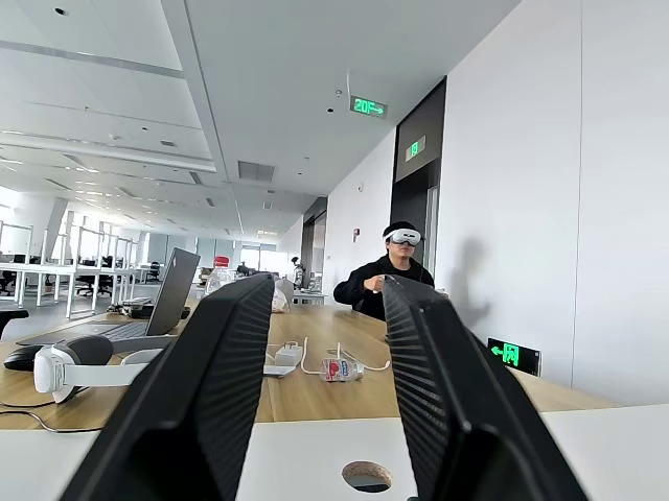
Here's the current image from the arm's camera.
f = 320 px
Q1. Depth-wise, which is further back, the surface at (360, 340) or the surface at (16, 406)?
A1. Probably the surface at (360, 340).

Q2. Range to the surface at (5, 436) (inches)?
A2. 12.8 in from the camera.

Q3. Along the viewing direction, how far away is the surface at (416, 454) (inches)?
A3. I'd say 2.7 in.

Q4. Estimate how far the surface at (416, 454) lies from the surface at (360, 340) in the physical scene. (Unit: inches)
A4. 38.0 in

Q5. What's the distance to the surface at (92, 348) from the camera position (inches)?
A5. The depth is 17.9 in.

Q6. Does the surface at (274, 423) sit beyond the 32 in mark from the camera?
A6. No

Q7. How far would I have to move to get from the surface at (92, 348) to the surface at (365, 377) in a straight line (inches)?
A7. They're about 18.0 in apart.

Q8. Along the viewing direction, how far away is the surface at (365, 377) (inches)?
A8. I'd estimate 25.0 in.

